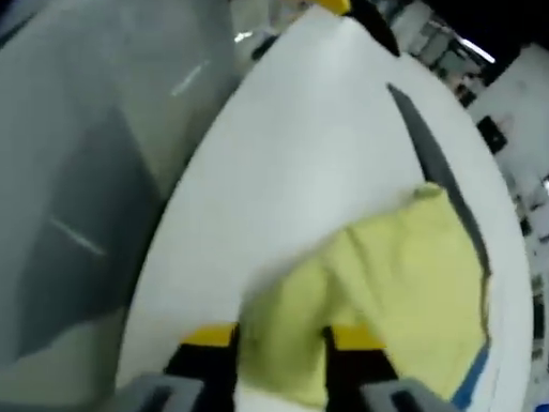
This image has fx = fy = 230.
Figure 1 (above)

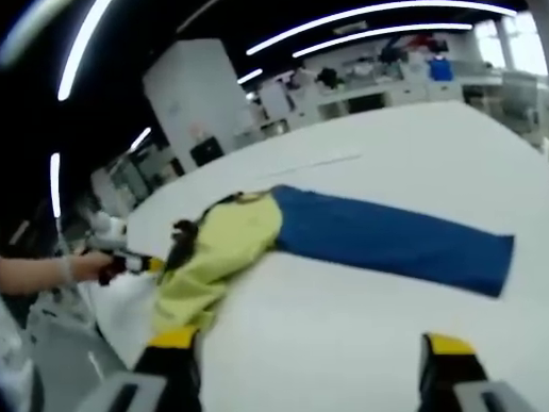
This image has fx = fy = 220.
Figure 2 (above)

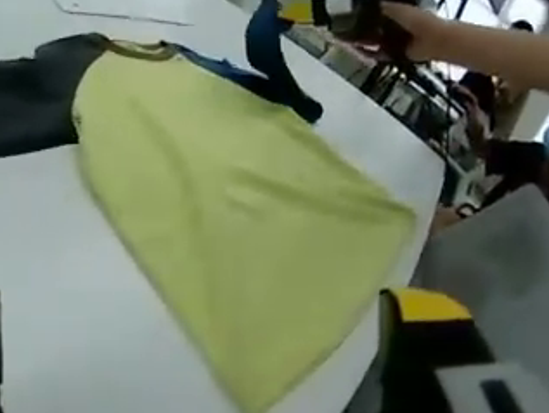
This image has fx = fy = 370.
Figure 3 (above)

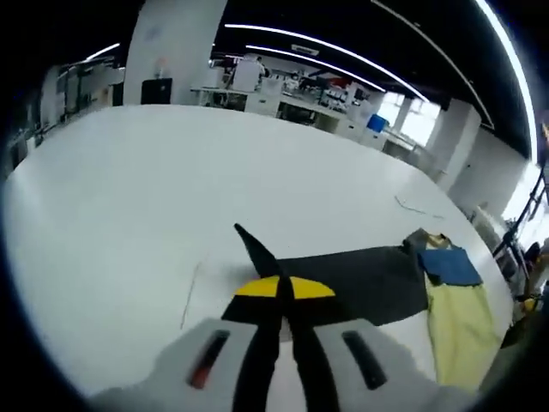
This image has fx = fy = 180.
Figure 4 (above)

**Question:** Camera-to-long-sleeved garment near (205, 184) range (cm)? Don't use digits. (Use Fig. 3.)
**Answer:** Thirty centimetres.

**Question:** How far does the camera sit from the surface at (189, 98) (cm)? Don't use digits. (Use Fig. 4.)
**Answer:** One hundred ninety-three centimetres.

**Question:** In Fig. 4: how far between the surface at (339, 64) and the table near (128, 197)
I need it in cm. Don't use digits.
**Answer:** Six hundred ninety-seven centimetres.

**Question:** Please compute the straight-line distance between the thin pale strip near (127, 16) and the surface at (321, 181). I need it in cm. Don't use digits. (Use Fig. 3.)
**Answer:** Forty-three centimetres.

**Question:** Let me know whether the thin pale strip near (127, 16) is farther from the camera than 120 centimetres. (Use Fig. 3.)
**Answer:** No.

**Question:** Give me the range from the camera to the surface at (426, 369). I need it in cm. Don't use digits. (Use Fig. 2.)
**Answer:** Six centimetres.

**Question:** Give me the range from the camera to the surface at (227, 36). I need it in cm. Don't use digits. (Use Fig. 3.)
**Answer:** Seventy-one centimetres.

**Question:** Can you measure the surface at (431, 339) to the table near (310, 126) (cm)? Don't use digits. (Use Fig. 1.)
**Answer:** Twenty-six centimetres.

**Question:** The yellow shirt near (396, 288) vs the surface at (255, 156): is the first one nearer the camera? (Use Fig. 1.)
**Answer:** Yes.

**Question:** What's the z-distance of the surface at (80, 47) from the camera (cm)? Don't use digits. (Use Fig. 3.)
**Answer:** Thirty-five centimetres.

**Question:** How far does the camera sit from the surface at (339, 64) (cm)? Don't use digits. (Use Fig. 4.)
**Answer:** Four hundred seventy-five centimetres.

